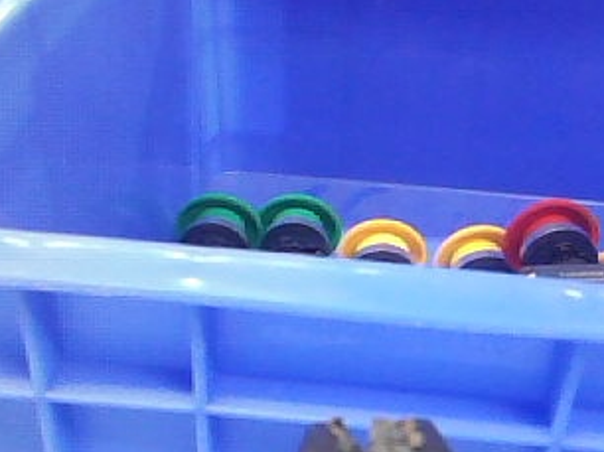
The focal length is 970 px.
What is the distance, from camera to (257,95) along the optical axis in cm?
48.1

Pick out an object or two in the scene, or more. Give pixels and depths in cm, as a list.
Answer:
- yellow button (379, 239): 40.7 cm
- red button (551, 231): 37.9 cm
- blue crate (324, 287): 16.1 cm

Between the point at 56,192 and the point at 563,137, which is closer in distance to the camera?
the point at 56,192

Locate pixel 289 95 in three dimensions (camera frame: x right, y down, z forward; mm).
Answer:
(-6, -63, 478)

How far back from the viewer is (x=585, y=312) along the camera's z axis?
15.6cm

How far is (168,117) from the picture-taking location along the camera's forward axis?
16.32 inches

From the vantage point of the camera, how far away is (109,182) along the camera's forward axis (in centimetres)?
34.4

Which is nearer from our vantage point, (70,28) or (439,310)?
(439,310)

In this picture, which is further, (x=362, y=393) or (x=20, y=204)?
(x=20, y=204)

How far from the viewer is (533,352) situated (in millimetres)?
163

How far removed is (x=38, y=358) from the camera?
0.17m

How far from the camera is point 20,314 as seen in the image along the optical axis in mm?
169

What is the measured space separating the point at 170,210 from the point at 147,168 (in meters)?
0.04

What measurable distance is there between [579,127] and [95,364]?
0.34 metres

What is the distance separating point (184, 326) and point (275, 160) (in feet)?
1.09

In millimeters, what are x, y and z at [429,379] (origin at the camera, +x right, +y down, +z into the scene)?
(23, 27, 171)

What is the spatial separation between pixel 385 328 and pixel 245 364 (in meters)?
0.03

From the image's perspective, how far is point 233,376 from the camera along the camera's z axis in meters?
0.18
